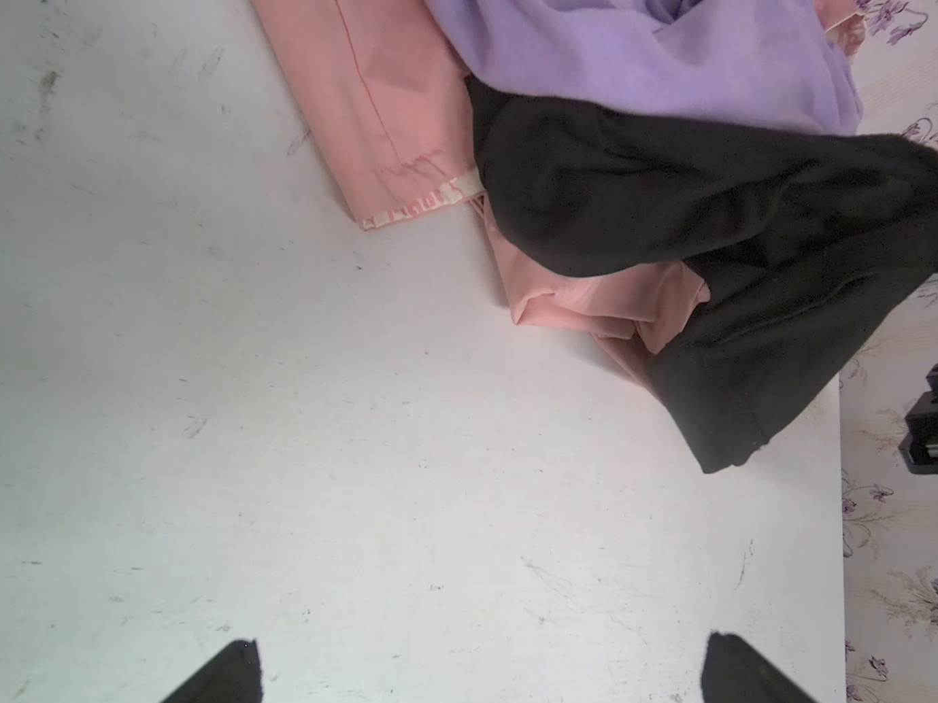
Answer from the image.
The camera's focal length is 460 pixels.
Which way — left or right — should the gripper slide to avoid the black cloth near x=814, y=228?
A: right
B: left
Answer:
B
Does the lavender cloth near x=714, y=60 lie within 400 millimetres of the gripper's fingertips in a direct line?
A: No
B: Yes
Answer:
B
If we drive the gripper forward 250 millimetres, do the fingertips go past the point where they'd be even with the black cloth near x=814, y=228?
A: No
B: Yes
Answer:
B
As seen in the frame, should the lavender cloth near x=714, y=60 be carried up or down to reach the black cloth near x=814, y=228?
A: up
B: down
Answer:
B
